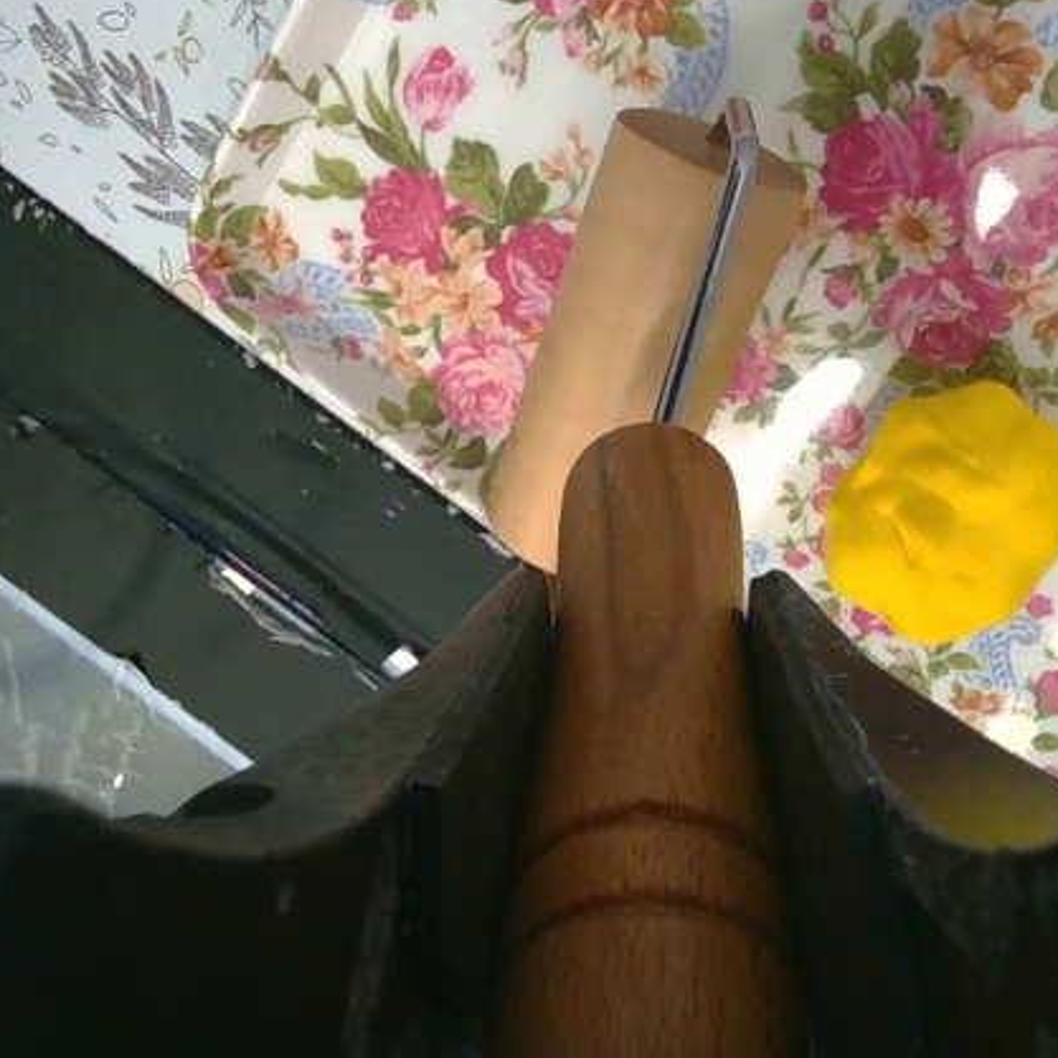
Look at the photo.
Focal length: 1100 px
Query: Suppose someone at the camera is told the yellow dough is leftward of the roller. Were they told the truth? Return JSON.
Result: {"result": "no"}
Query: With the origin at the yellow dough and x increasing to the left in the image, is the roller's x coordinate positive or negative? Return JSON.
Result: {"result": "positive"}
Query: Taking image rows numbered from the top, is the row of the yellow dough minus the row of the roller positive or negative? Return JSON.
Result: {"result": "positive"}
